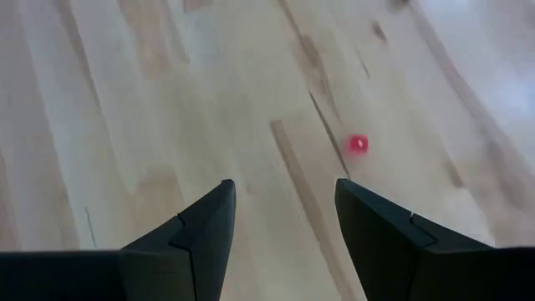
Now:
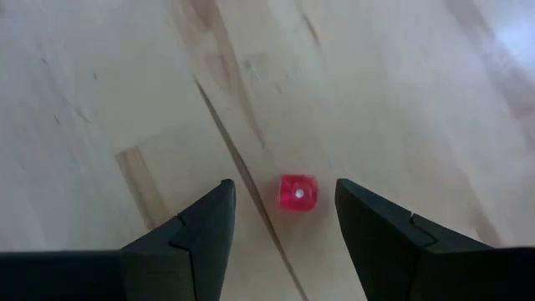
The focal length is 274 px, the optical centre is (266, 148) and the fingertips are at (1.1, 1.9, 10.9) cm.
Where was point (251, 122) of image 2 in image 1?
[335, 112]
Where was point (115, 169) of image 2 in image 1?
[270, 133]
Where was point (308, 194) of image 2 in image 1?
[365, 144]
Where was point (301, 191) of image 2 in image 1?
[362, 142]
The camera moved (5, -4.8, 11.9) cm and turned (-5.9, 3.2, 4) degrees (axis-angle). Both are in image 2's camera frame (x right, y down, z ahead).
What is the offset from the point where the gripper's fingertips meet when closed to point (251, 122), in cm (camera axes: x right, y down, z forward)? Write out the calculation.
Same point in image 1: (335, 112)
Lens distortion: small
With the camera's turn undone = (335, 112) rotated by (5.9, -3.2, -4) degrees = (316, 79)
Shift in x = 316 - 251 = 65 px
Pixels from centre = 316 - 266 = 50 px
Depth = (focal length * move right - pixels from centre * move ahead) / shift = (274 * 5 - 50 * 11.9) / 65 = (1370 - 595) / 65 = 775 / 65 = 11.9 cm
Right of the camera = (x - centre x) * depth / focal length = (251 - 266) * 11.9 / 274 = -0.7 cm
Down from the camera = (y - centre y) * depth / focal length = (122 - 148) * 11.9 / 274 = -1.1 cm
From the fingertips = (right, down, depth) - fingertips = (-0.7, -1.1, 11.9) - (1.1, 1.9, 10.9) = (-1.8, -3.0, 1.0) cm
Between the fingers? no
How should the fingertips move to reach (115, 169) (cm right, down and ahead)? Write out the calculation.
Same point in image 1: (270, 133)
Lens distortion: small
With the camera's turn undone = (270, 133) rotated by (5.9, -3.2, -4) degrees = (253, 105)
Shift in x = 253 - 115 = 138 px
Pixels from centre = 253 - 266 = -13 px
Depth = (focal length * move right - pixels from centre * move ahead) / shift = (274 * 5 - (-13) * 11.9) / 138 = (1370 - (-154.7)) / 138 = 1524.7 / 138 = 11.0 cm
Right of the camera = (x - centre x) * depth / focal length = (115 - 266) * 11.0 / 274 = -6.1 cm
Down from the camera = (y - centre y) * depth / focal length = (169 - 148) * 11.0 / 274 = 0.8 cm
From the fingertips = (right, down, depth) - fingertips = (-6.1, 0.8, 11.0) - (1.1, 1.9, 10.9) = (-7.2, -1.1, 0.1) cm
Between the fingers? no
